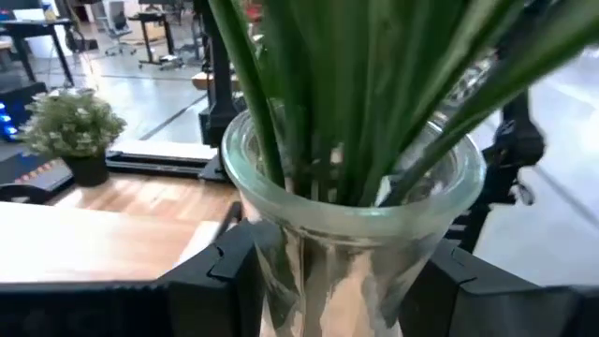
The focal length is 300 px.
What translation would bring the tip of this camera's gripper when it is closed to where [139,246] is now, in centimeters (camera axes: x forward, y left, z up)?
(22.8, 19.3, -6.6)

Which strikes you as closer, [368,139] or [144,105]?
[368,139]

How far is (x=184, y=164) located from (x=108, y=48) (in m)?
4.72

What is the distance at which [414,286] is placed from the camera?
7.6 cm

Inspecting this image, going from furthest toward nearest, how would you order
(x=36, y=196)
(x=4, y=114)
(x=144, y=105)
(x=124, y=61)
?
(x=124, y=61)
(x=144, y=105)
(x=4, y=114)
(x=36, y=196)

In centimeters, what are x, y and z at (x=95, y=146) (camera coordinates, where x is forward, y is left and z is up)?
(63.5, 43.5, 5.2)

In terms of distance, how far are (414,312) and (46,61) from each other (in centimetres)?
464.7

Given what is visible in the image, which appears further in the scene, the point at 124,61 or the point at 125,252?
the point at 124,61

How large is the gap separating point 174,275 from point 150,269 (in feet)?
0.96

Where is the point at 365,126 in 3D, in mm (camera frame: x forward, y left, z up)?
(60, -12, 9)

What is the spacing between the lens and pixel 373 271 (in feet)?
0.20

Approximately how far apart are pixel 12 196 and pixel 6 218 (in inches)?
14.59

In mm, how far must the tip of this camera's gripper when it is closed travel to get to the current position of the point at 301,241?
53

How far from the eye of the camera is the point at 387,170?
65 mm

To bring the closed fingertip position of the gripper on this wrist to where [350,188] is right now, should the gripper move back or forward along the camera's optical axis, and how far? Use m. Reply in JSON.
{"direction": "back", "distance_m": 0.042}

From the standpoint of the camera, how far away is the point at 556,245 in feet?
5.59

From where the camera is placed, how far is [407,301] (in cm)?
8.0

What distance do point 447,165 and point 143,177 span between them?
2.732ft

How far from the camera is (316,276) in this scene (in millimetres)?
63

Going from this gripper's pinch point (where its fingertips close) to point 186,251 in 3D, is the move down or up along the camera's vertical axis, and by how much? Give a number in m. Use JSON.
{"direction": "down", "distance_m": 0.069}

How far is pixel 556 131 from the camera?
3067 millimetres

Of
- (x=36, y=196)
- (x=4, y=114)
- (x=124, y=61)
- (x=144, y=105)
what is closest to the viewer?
(x=36, y=196)

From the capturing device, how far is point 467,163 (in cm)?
6.5

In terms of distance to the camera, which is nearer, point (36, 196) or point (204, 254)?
point (204, 254)

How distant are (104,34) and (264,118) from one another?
531.8 centimetres

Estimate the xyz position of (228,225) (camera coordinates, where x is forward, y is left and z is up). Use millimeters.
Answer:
(341, 82, -62)

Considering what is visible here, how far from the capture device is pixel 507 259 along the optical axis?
161.6 cm
